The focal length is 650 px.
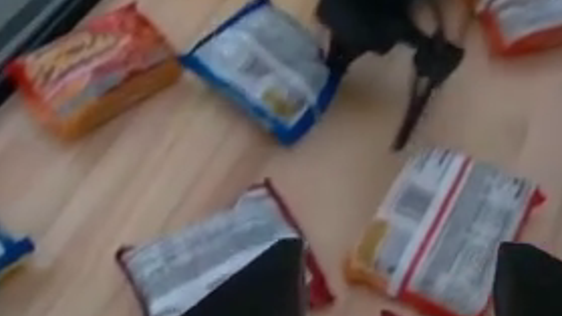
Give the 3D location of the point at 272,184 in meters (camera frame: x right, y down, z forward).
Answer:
(-0.005, 0.022, 0.564)

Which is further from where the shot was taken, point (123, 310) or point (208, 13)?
point (208, 13)

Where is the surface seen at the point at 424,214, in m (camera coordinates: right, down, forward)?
(0.109, 0.043, 0.489)

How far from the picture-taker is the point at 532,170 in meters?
0.548

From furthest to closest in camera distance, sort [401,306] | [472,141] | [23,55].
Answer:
1. [23,55]
2. [472,141]
3. [401,306]

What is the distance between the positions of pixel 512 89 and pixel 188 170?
313 mm

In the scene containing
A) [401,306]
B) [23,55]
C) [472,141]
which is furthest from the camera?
[23,55]

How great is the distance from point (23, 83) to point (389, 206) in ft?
1.184

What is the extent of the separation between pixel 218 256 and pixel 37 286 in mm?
147

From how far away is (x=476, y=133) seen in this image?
0.579 metres

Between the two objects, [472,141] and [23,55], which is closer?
[472,141]

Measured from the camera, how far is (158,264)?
49.1 centimetres

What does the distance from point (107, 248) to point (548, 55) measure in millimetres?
452

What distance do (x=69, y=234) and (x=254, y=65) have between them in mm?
214

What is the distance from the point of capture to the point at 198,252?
49.5cm

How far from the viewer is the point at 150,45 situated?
0.638 metres

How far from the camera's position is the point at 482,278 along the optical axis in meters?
0.457

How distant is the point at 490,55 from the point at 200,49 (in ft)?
0.933

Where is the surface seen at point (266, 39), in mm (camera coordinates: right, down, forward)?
(-12, -111, 617)

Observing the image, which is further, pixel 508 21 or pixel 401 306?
pixel 508 21

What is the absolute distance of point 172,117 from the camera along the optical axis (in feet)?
2.038

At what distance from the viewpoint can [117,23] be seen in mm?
661

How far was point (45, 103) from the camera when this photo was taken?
60.6cm
